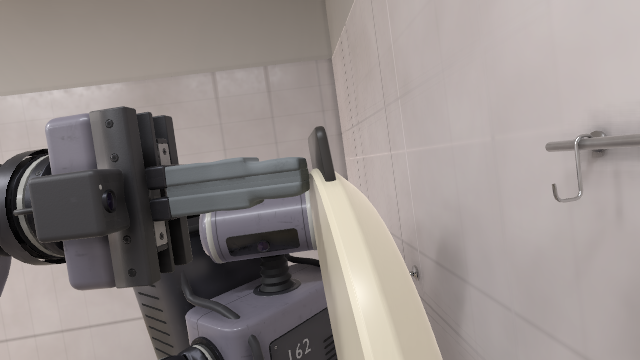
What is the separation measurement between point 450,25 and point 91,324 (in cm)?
236.1

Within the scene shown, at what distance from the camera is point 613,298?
0.41 metres

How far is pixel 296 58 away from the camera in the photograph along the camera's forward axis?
2.12 metres

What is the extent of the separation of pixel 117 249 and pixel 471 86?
0.62 metres

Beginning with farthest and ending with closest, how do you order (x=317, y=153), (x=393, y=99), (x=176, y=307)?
1. (x=393, y=99)
2. (x=176, y=307)
3. (x=317, y=153)

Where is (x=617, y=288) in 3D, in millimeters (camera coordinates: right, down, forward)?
(331, 121, 401)

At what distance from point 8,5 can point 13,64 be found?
0.32 metres

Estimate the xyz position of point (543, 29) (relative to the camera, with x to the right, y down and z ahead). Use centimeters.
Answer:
(28.2, -19.0, 45.6)

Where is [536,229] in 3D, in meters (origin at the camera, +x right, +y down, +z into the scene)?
(0.314, 0.072, 0.523)

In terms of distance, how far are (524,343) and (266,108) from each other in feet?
5.86

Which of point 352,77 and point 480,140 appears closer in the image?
point 480,140

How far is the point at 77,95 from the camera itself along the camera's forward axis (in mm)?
2017

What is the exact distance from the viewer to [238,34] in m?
2.09

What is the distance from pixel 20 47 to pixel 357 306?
262.4 centimetres

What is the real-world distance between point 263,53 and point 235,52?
0.527ft

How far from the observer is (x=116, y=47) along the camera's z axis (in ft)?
6.67

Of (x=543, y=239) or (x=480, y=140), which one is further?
(x=480, y=140)

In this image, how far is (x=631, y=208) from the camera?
37.1 centimetres

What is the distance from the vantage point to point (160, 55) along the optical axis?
6.746 ft

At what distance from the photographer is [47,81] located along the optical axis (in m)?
2.01

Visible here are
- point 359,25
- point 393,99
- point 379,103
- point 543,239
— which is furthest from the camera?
point 359,25

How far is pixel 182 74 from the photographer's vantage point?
2070 millimetres

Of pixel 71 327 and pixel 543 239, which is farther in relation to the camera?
pixel 71 327
